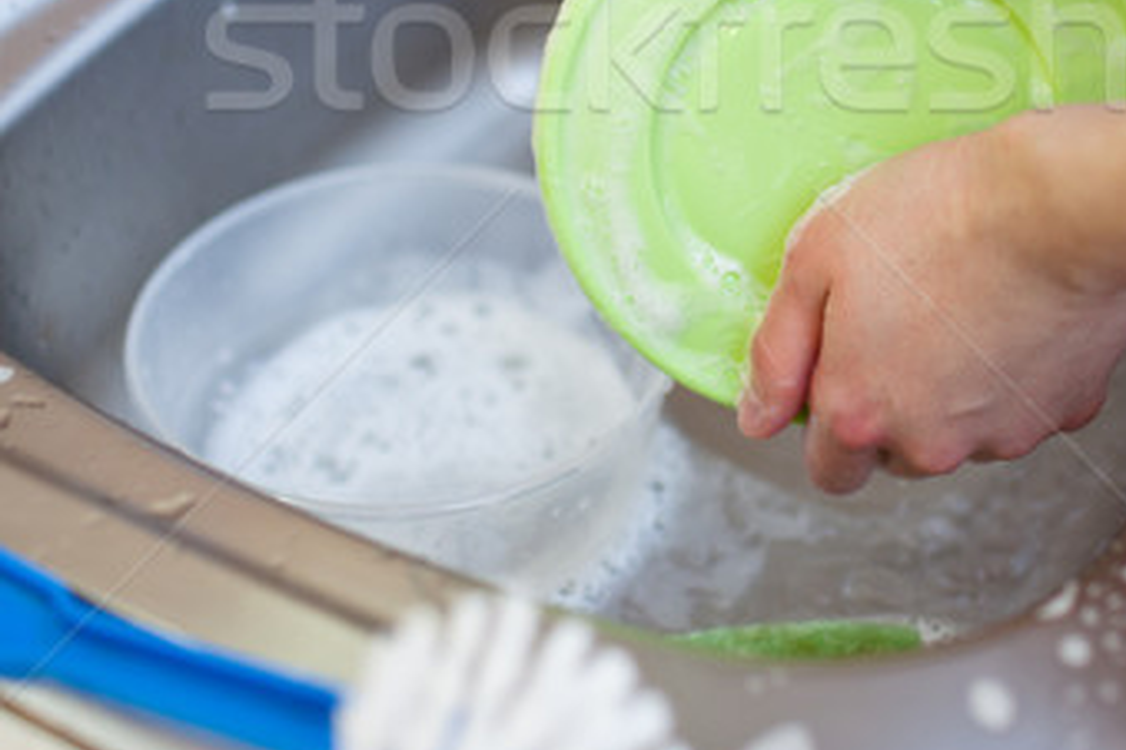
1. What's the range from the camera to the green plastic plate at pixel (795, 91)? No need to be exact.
84 cm
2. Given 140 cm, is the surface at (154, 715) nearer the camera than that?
Yes
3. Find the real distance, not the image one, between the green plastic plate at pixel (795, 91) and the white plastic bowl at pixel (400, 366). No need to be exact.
20 cm
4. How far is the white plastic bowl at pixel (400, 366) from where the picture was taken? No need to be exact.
95 cm
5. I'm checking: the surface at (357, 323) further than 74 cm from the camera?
Yes
